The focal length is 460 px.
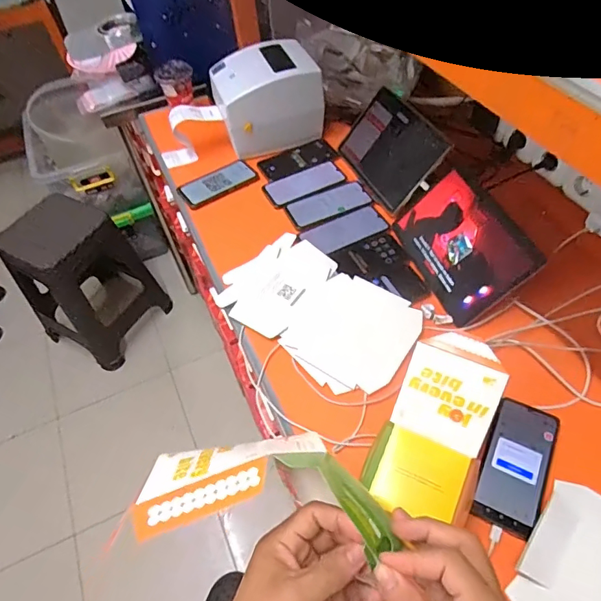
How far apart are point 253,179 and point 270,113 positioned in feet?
0.484

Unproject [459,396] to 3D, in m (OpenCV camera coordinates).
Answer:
(0.189, 0.114, 0.552)

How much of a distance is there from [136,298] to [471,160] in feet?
4.507

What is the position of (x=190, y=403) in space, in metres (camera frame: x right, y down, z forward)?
(-0.427, 0.397, 1.793)

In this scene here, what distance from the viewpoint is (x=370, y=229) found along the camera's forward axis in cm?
90.5

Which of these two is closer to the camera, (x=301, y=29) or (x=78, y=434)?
(x=301, y=29)

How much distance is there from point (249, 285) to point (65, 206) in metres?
1.288

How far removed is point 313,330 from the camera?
2.501 feet

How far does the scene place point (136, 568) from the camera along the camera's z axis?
130.9 cm

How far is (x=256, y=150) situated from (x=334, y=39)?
358 millimetres

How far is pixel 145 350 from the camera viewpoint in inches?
72.43

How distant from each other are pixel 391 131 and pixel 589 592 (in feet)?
2.764

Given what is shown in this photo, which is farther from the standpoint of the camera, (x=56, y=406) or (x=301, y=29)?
(x=56, y=406)

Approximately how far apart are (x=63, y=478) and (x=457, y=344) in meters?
1.629

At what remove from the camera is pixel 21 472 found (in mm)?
1656

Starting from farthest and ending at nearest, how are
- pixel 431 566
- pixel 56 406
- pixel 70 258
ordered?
1. pixel 56 406
2. pixel 70 258
3. pixel 431 566

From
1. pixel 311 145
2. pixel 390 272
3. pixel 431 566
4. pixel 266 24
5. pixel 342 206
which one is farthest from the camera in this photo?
pixel 266 24

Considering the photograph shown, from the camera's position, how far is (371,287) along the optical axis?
81.1 centimetres

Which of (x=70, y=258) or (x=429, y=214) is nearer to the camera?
(x=429, y=214)

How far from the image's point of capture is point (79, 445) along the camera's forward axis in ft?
5.627

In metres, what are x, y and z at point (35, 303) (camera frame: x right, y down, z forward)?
(-1.060, 0.012, 1.855)

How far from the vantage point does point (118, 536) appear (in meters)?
1.354

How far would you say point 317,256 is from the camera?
86.4 cm
